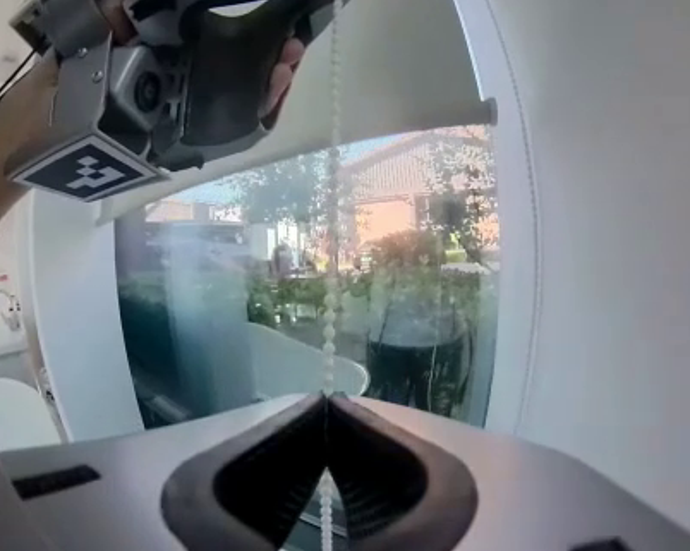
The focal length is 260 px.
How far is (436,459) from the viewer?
0.063 m

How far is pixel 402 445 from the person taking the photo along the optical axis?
0.071 metres

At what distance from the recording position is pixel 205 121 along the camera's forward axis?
0.103 meters

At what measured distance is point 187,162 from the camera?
117 mm

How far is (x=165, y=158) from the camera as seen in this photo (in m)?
0.108

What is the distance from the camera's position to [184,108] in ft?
0.318

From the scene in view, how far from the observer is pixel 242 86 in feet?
0.327

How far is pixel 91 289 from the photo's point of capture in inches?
17.80
